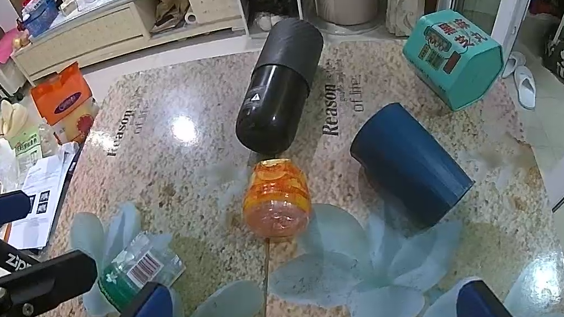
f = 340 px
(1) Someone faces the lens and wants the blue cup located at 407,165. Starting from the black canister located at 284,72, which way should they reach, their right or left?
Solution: left
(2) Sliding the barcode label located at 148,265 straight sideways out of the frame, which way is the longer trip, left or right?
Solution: right
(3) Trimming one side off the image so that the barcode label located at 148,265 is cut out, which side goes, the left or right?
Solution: left
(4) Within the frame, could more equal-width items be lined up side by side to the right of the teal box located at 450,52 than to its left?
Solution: no
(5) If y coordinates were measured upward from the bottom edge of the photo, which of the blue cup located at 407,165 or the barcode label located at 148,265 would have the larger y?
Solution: the blue cup
